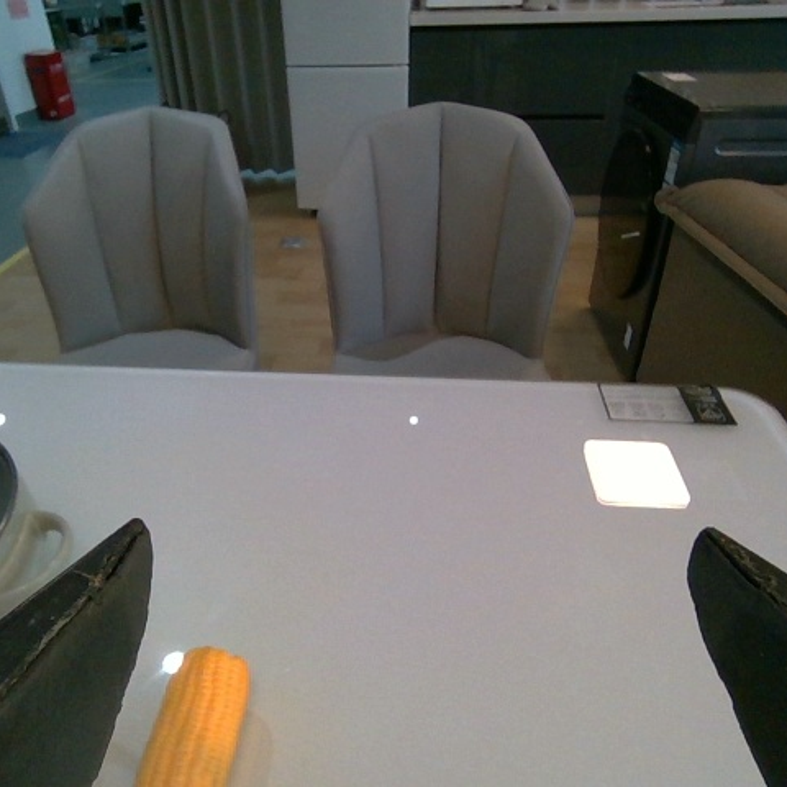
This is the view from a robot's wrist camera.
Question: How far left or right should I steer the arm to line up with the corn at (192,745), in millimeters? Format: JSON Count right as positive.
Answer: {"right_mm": -105}

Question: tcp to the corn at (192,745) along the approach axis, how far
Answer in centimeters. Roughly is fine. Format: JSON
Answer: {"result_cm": 14}

